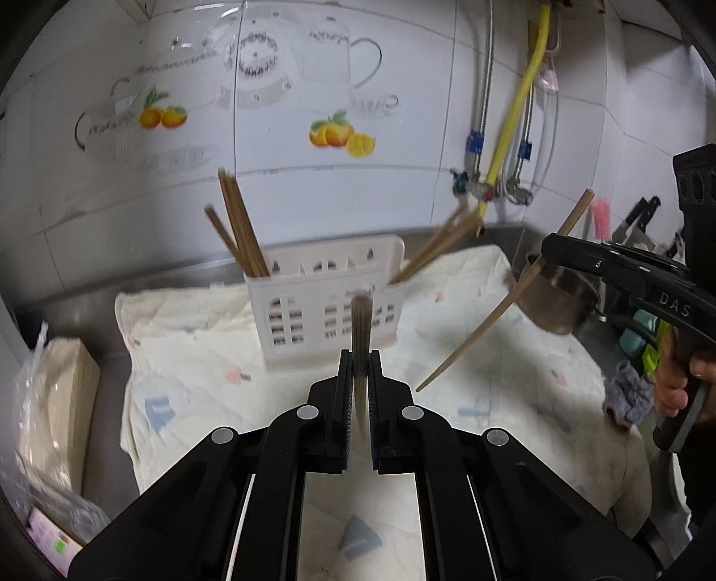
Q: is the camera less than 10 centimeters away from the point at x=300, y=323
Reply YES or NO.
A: NO
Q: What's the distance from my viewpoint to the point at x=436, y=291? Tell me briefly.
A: Close to 50.8 centimeters.
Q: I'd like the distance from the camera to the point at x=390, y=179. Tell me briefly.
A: 41.2 centimeters from the camera.
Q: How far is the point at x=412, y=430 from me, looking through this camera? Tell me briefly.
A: Looks like 7.3 centimeters.
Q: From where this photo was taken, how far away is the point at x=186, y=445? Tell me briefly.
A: 22.4 centimeters.
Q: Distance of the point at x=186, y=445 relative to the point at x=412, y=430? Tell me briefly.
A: Roughly 28.9 centimeters.
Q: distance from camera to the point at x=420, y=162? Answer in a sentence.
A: It's 41.4 centimeters away.
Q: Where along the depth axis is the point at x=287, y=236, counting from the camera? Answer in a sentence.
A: I'd estimate 39.1 centimeters.
